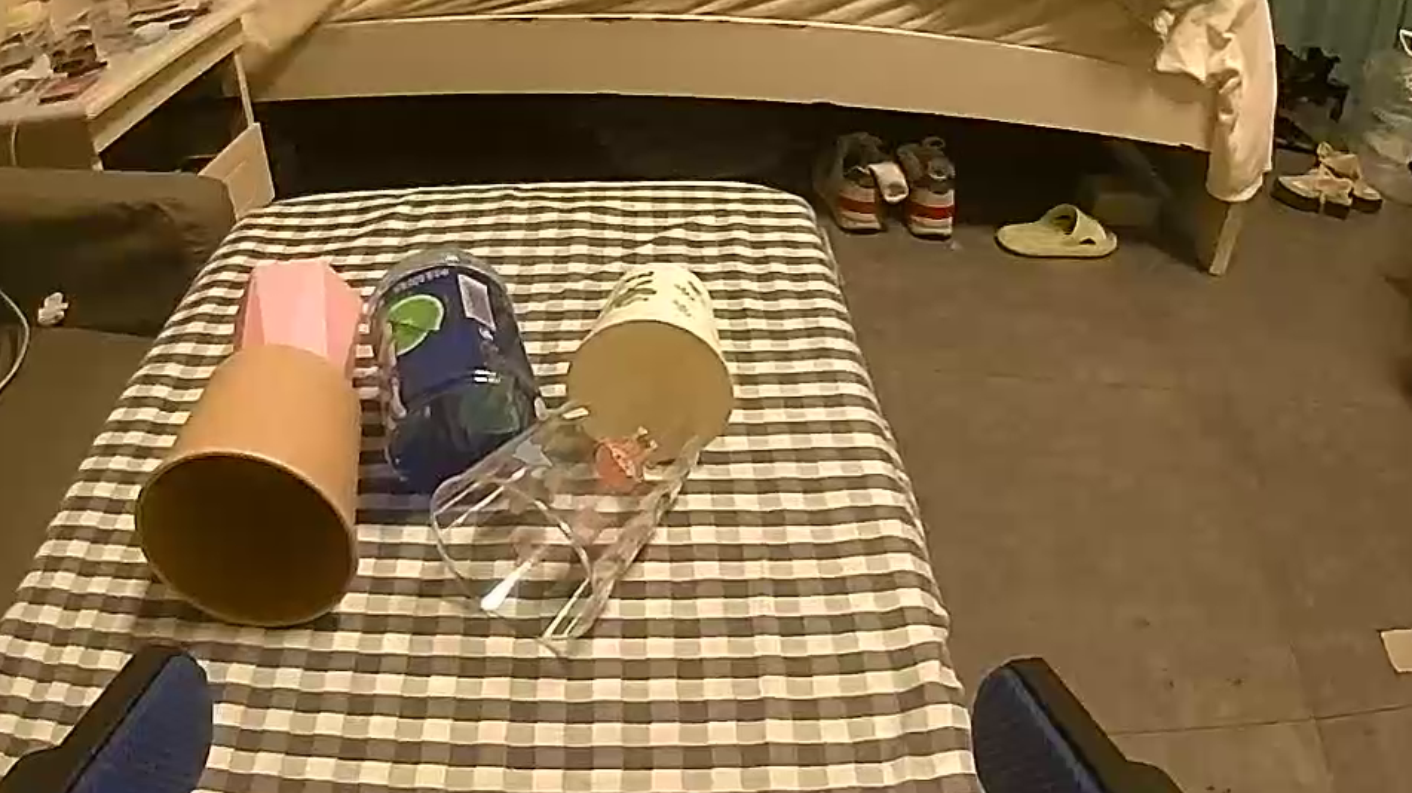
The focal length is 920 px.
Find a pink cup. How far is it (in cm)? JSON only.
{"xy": [297, 306], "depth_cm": 41.8}
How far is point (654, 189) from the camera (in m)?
0.617
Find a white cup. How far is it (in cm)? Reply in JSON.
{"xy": [654, 363], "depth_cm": 38.4}
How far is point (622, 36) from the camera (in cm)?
138.9
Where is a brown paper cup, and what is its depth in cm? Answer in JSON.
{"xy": [257, 496], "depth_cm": 37.7}
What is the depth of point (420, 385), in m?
0.364
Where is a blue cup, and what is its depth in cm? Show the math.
Position in the image: (450, 363)
Endpoints: (377, 381), (531, 364)
Apparent size = sqrt((531 - 377)^2 + (381 - 364)^2) = 155 px
Real size: about 6.5 cm
Distance from the camera = focal length * real size / apparent size = 920 * 6.5 / 155 = 38.6 cm
